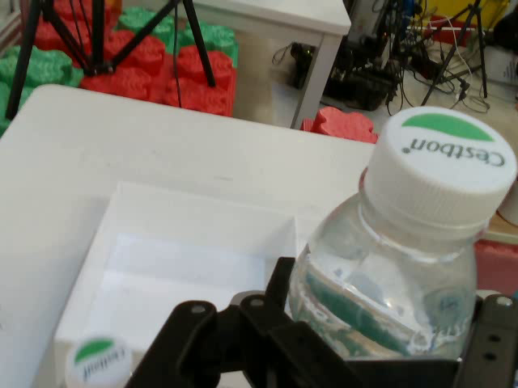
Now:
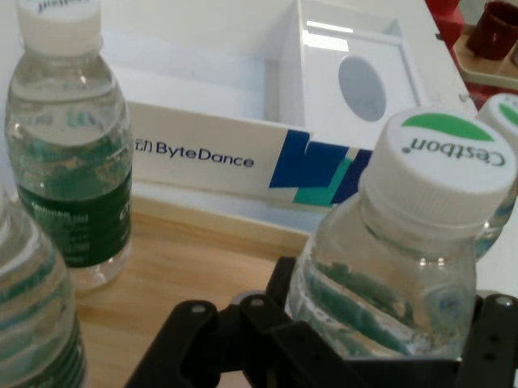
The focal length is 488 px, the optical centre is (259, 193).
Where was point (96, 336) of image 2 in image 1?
out of view
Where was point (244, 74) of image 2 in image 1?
[245, 277]
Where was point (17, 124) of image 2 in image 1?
out of view
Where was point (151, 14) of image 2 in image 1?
[165, 226]
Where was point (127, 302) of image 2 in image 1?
out of view
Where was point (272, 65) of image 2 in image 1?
[271, 264]
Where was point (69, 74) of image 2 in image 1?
out of view
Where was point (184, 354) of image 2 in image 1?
on the gripper
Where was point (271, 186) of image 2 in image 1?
out of view
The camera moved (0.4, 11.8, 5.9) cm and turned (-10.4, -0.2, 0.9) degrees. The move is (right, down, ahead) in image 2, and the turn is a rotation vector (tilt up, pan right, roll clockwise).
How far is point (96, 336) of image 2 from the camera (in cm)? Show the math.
Match in image 1: out of view, so can't triangulate
Depth: about 30.6 cm
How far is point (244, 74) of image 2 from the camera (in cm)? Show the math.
Match in image 1: (245, 277)
Lens distortion: small
Corrected for the turn = (245, 277) rotated by (10.4, 0.2, -0.9) degrees = (248, 188)
Disparity in y = 188 - 74 = 114 px
Pixels from centre = 188 - 193 = -5 px
Depth = (focal length * move down - pixels from centre * move ahead) / disparity = (488 * 11.8 - (-5) * 5.9) / 114 = (5758.4 - (-29.5)) / 114 = 5787.9 / 114 = 50.8 cm
